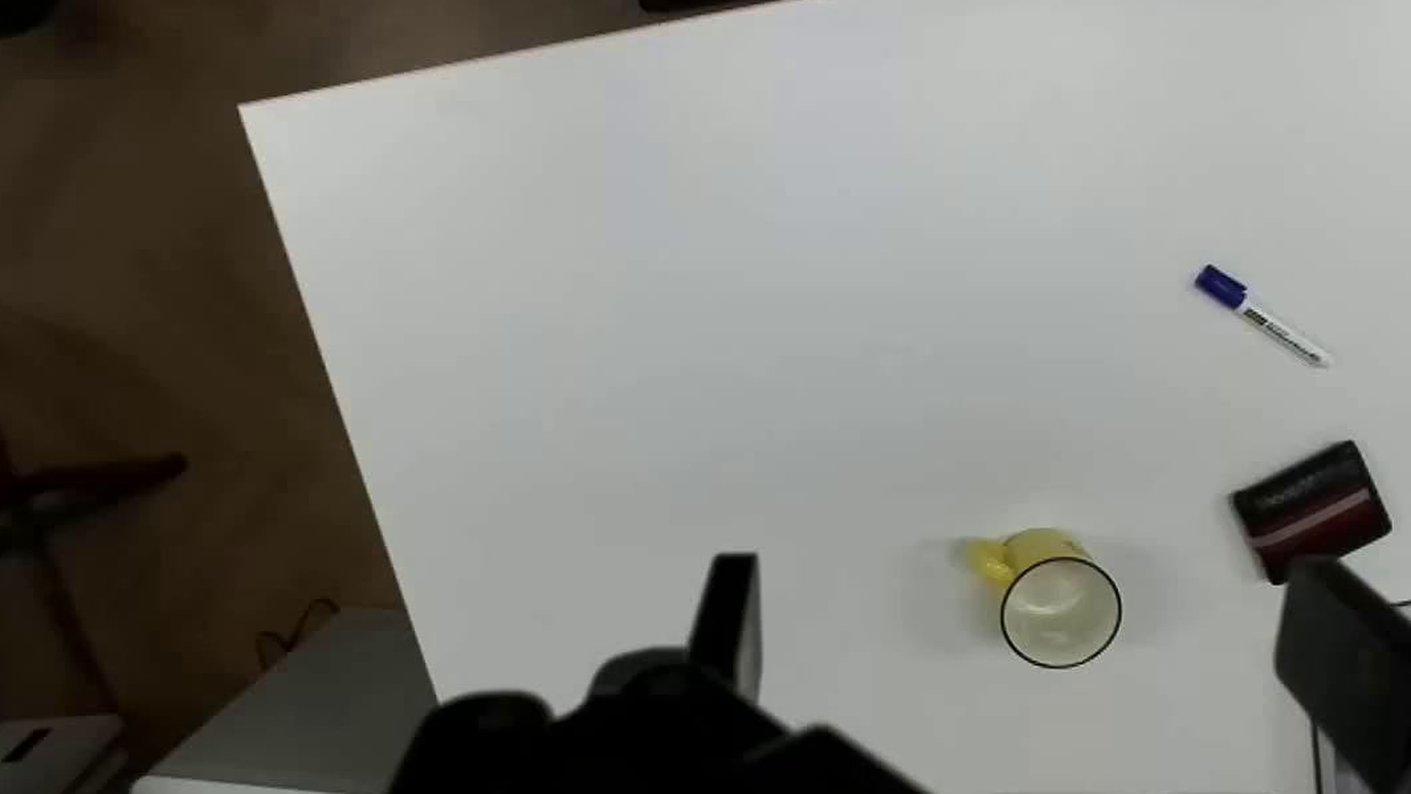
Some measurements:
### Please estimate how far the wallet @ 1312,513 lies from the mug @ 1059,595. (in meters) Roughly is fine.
0.22 m

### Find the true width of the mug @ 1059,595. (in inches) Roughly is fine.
4 in

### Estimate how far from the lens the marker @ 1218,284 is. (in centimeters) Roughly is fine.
77 cm

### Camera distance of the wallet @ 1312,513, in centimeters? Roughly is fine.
81 cm

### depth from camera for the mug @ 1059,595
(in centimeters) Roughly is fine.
84 cm

